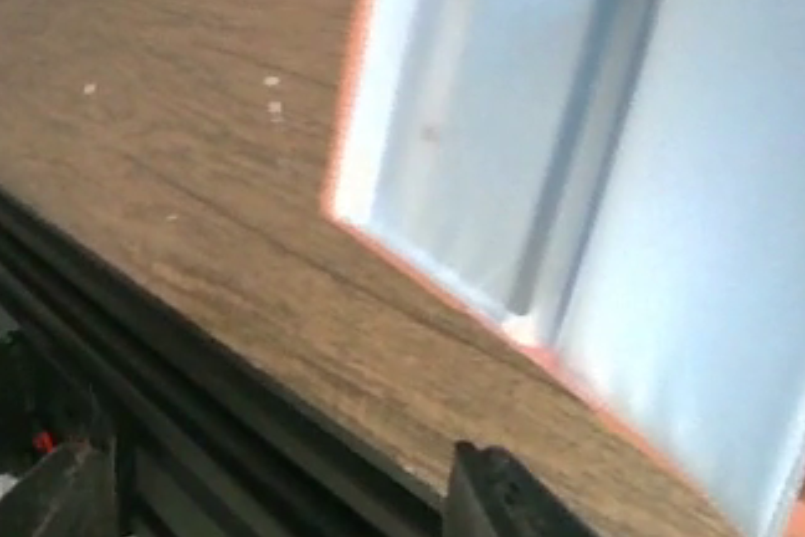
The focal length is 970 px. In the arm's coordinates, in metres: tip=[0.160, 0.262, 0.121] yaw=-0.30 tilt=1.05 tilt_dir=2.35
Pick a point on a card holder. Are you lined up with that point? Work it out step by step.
Card holder: at (555, 78)
Spot straight below the gripper: (796, 376)
Offset right in the picture ≈ -0.053 m
Offset up in the picture ≈ 0.047 m
Picture right, in the arm's axes = (cos(yaw), sin(yaw)) = (cos(-0.30), sin(-0.30)) = (0.955, -0.296)
Picture up, in the arm's axes = (-sin(yaw), cos(yaw)) = (0.296, 0.955)
Move = offset right × picture right + offset up × picture up = -0.053 × (0.955, -0.296) + 0.047 × (0.296, 0.955) = (-0.037, 0.061) m
Goal = tip + move = (0.160, 0.262) + (-0.037, 0.061) = (0.123, 0.323) m
Length of the move = √((-0.037)² + 0.061²) = 0.071 m
Lined up (within 0.02 m)? 0.071 ≥ 0.02, so no
